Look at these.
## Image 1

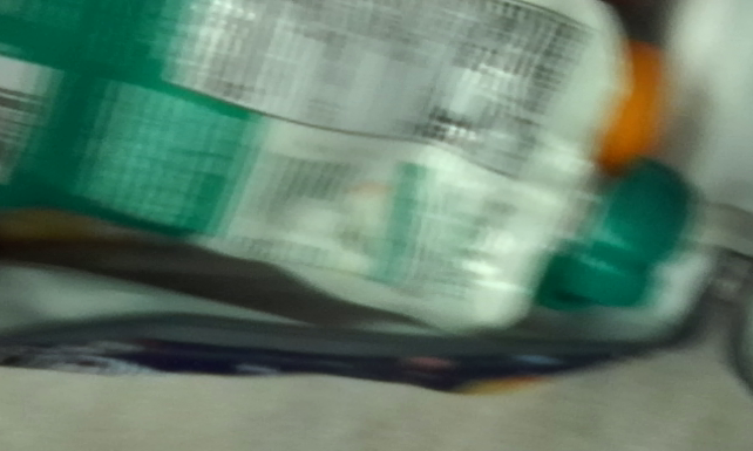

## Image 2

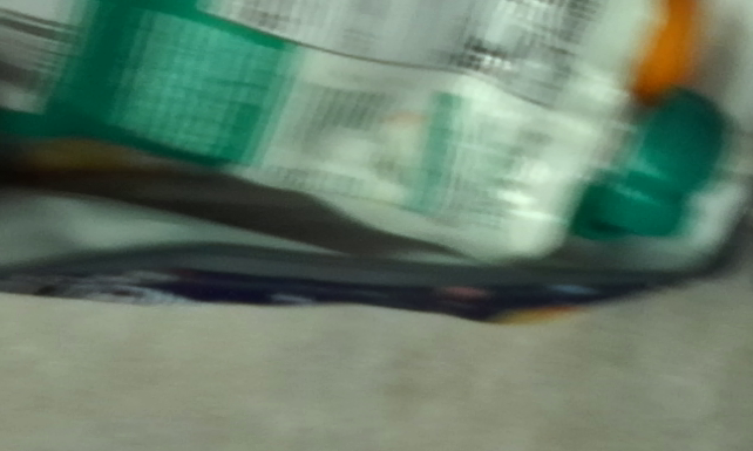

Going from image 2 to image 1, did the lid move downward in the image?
yes
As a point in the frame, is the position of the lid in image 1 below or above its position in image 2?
below
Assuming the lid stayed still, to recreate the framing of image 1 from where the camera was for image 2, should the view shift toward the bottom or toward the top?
toward the top
